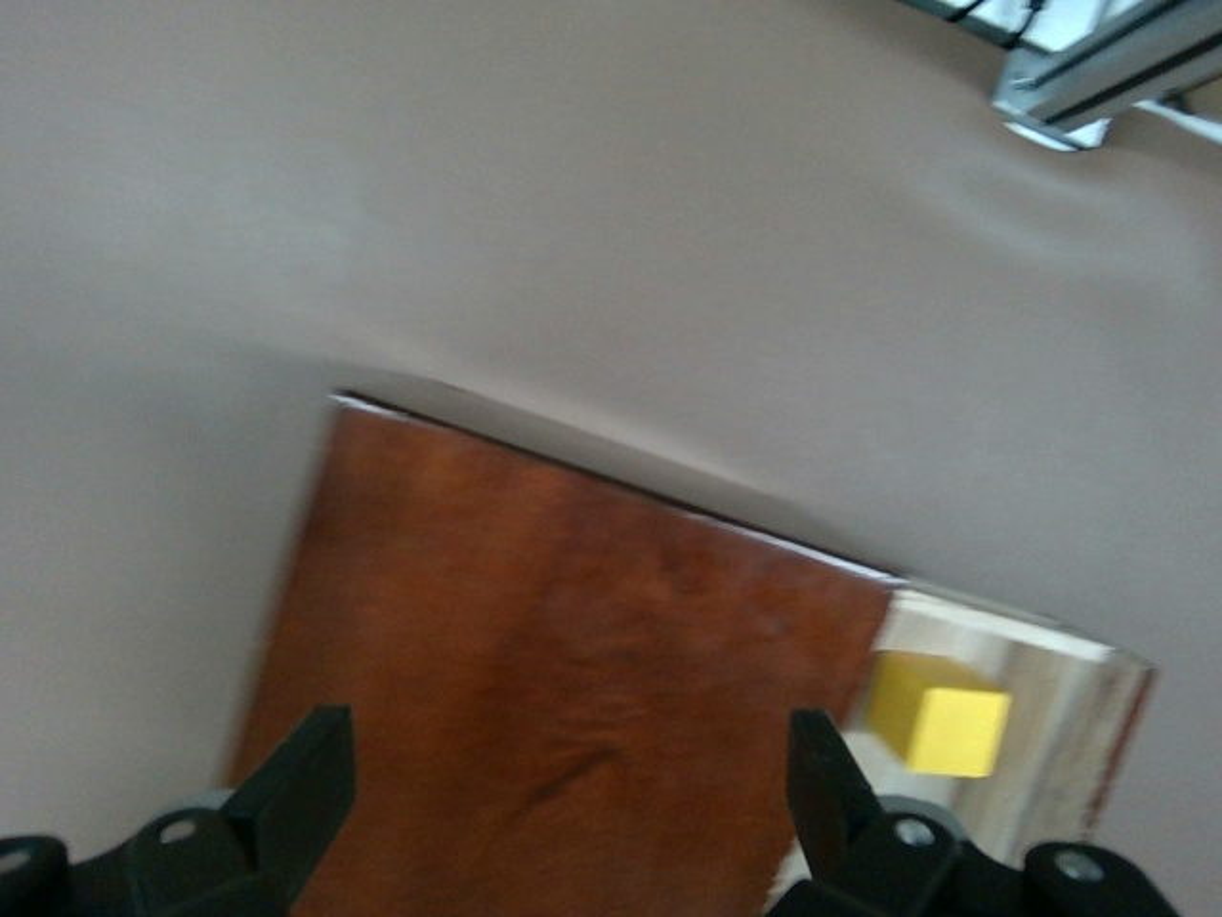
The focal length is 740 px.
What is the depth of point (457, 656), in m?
0.318
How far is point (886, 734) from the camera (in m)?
0.420
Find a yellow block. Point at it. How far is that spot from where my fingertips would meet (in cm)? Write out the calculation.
Where the fingertips would meet: at (570, 746), depth ~ 16.4 cm
Yellow block: at (940, 715), depth ~ 39.6 cm
Ahead = object depth - fingertip depth = 39.6 - 16.4 = 23.2 cm
Right of the fingertips ~ 18.4 cm
Down from the fingertips ~ 7.1 cm
Total distance = sqrt(ahead**2 + right**2 + down**2) = sqrt(23.2**2 + 18.4**2 + 7.1**2) = 30.5 cm
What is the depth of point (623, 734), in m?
0.328
